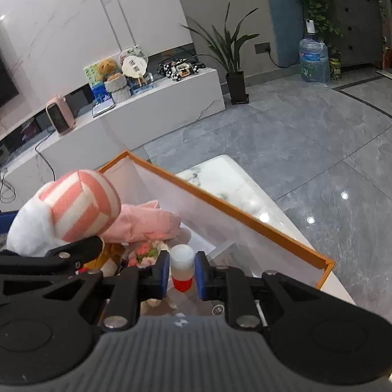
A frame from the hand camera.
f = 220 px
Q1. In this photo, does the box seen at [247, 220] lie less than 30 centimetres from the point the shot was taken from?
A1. Yes

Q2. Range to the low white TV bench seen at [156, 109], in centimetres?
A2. 129.9 centimetres

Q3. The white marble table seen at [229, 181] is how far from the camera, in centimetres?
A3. 39.2 centimetres

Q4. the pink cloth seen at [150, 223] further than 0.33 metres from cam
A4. No

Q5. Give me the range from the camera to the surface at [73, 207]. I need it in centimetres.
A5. 13.2 centimetres

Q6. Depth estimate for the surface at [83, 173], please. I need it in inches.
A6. 5.7 inches

